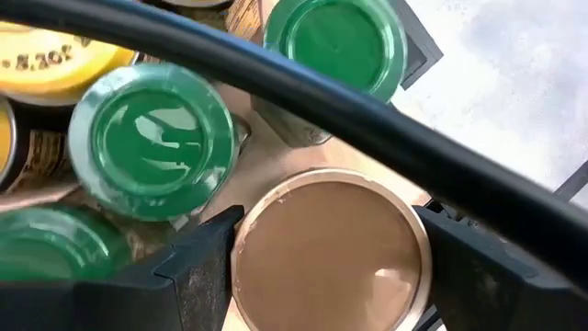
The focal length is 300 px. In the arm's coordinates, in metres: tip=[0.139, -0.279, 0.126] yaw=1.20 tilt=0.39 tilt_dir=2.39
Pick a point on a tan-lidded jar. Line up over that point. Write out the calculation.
Tan-lidded jar: pixel (331, 248)
Spot straight below the gripper: (327, 218)
Offset right in the image ≈ -0.005 m
Offset up in the image ≈ -0.005 m
Image right, in the arm's axes = (cos(yaw), sin(yaw)) = (cos(1.20), sin(1.20)) = (0.362, 0.932)
Image up, in the arm's axes = (-sin(yaw), cos(yaw)) = (-0.932, 0.362)
Move = offset right · image right + offset up · image up = -0.005 · (0.362, 0.932) + (-0.005) · (-0.932, 0.362) = (0.003, -0.006) m
Goal = tip + move = (0.139, -0.279) + (0.003, -0.006) = (0.142, -0.285) m
Length of the move = √(0.003² + (-0.006)²) = 0.007 m
Lined up before moving (within 0.02 m)? 0.007 < 0.02, so yes
